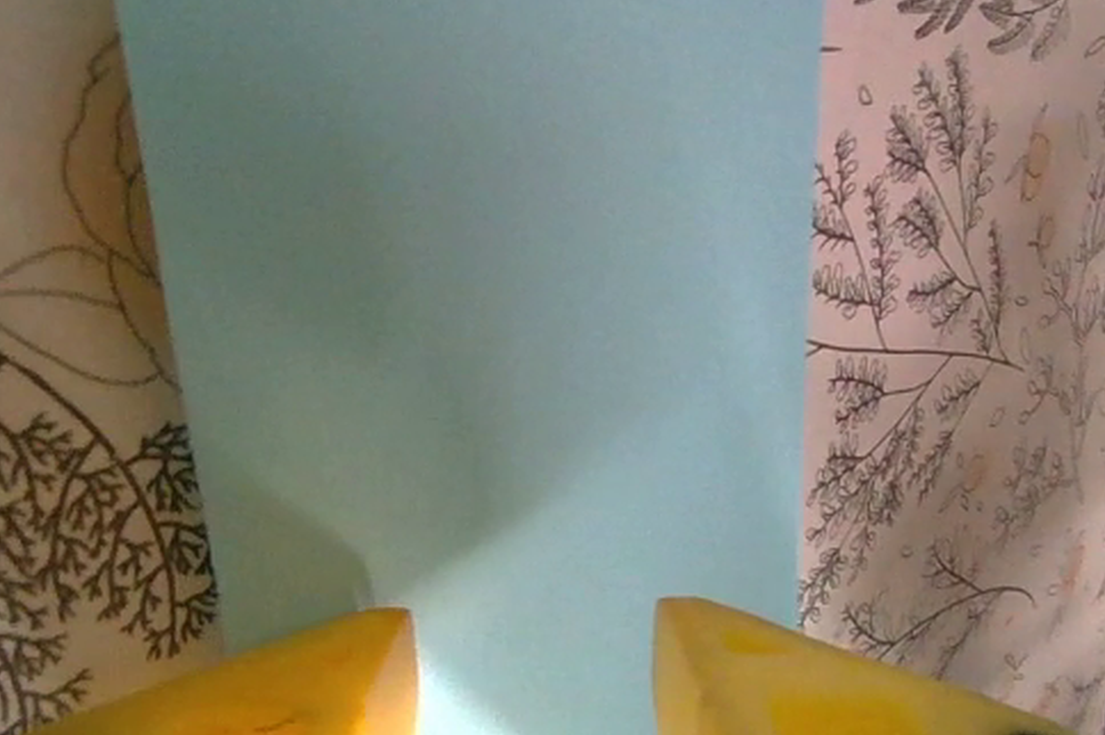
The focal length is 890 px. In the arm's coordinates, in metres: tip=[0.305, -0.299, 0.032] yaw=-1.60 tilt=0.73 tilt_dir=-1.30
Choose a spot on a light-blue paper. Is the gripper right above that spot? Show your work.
Light-blue paper: at (473, 33)
Going straight down, the gripper lands at: (454, 590)
Offset right in the image: about 0.004 m
Offset up in the image: about 0.062 m
Image right, in the arm's axes = (cos(yaw), sin(yaw)) = (cos(-1.60), sin(-1.60)) = (-0.029, -1.000)
Image up, in the arm's axes = (-sin(yaw), cos(yaw)) = (1.000, -0.029)
Move = offset right * image right + offset up * image up = 0.004 * (-0.029, -1.000) + 0.062 * (1.000, -0.029) = (0.062, -0.006) m
Goal = tip + move = (0.305, -0.299) + (0.062, -0.006) = (0.367, -0.305) m
Distance to move = sqrt(0.062^2 + (-0.006)^2) = 0.062 m
Lined up (within 0.02 m)? 0.062 >= 0.02, so no
